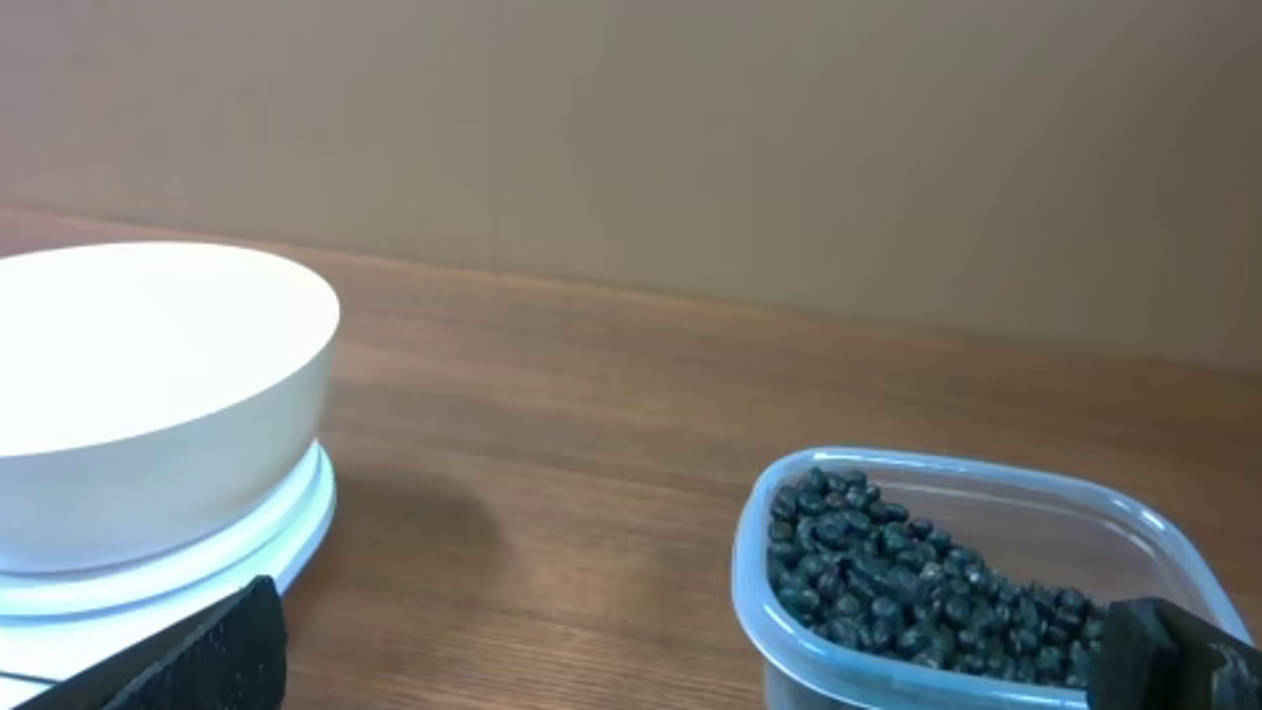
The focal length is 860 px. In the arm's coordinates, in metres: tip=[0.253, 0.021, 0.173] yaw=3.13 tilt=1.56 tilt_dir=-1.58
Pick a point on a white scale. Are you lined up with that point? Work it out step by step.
White scale: pixel (38, 626)
Spot straight below the gripper: below the picture
Gap right in the picture ≈ -0.208 m
Gap up in the picture ≈ 0.139 m
Picture right, in the arm's axes = (cos(yaw), sin(yaw)) = (cos(3.13), sin(3.13)) = (-1.000, 0.012)
Picture up, in the arm's axes = (-sin(yaw), cos(yaw)) = (-0.012, -1.000)
Move = gap right × picture right + gap up × picture up = -0.208 × (-1.000, 0.012) + 0.139 × (-0.012, -1.000) = (0.206, -0.141) m
Target = tip + move = (0.253, 0.021) + (0.206, -0.141) = (0.459, -0.120) m
Length of the move = √(0.206² + (-0.141)²) = 0.250 m
Lined up (within 0.02 m)? 0.250 ≥ 0.02, so no
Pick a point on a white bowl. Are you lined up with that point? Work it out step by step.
White bowl: pixel (96, 377)
Spot straight below the gripper: below the picture
Gap right in the picture ≈ -0.254 m
Gap up in the picture ≈ 0.248 m
Picture right, in the arm's axes = (cos(yaw), sin(yaw)) = (cos(3.13), sin(3.13)) = (-1.000, 0.012)
Picture up, in the arm's axes = (-sin(yaw), cos(yaw)) = (-0.012, -1.000)
Move = gap right × picture right + gap up × picture up = -0.254 × (-1.000, 0.012) + 0.248 × (-0.012, -1.000) = (0.251, -0.251) m
Target = tip + move = (0.253, 0.021) + (0.251, -0.251) = (0.504, -0.230) m
Length of the move = √(0.251² + (-0.251)²) = 0.355 m
Lined up (within 0.02 m)? 0.355 ≥ 0.02, so no
